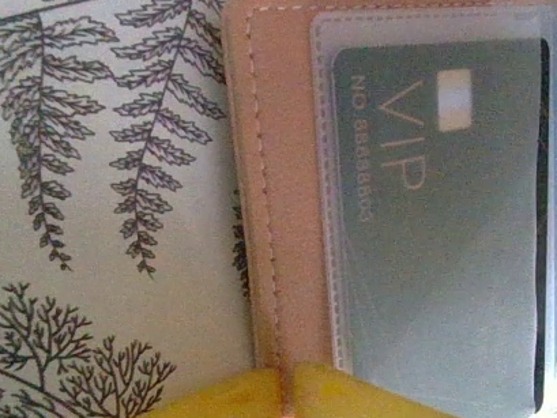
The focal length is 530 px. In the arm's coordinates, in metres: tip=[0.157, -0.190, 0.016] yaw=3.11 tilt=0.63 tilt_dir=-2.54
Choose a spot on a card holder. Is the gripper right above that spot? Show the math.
Card holder: at (480, 360)
Where the gripper would land: (276, 382)
Error right in the image ≈ 0.046 m
Error up in the image ≈ -0.005 m (measured parallel to the ground, though from here the point appears above the landing spot)
Image right, in the arm's axes = (cos(yaw), sin(yaw)) = (cos(3.11), sin(3.11)) = (-1.000, 0.032)
Image up, in the arm's axes = (-sin(yaw), cos(yaw)) = (-0.032, -1.000)
Move = error right · image right + error up · image up = 0.046 · (-1.000, 0.032) + (-0.005) · (-0.032, -1.000) = (-0.046, 0.006) m
Goal = tip + move = (0.157, -0.190) + (-0.046, 0.006) = (0.111, -0.184) m
Distance to move = √((-0.046)² + 0.006²) = 0.046 m
Lined up (within 0.02 m)? 0.046 ≥ 0.02, so no
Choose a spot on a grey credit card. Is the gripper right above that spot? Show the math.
Grey credit card: at (437, 120)
Where the gripper would land: (276, 382)
Error right in the image ≈ 0.031 m
Error up in the image ≈ 0.047 m
Image right, in the arm's axes = (cos(yaw), sin(yaw)) = (cos(3.11), sin(3.11)) = (-1.000, 0.032)
Image up, in the arm's axes = (-sin(yaw), cos(yaw)) = (-0.032, -1.000)
Move = error right · image right + error up · image up = 0.031 · (-1.000, 0.032) + 0.047 · (-0.032, -1.000) = (-0.033, -0.046) m
Goal = tip + move = (0.157, -0.190) + (-0.033, -0.046) = (0.124, -0.236) m
Distance to move = √((-0.033)² + (-0.046)²) = 0.057 m
Lined up (within 0.02 m)? 0.057 ≥ 0.02, so no
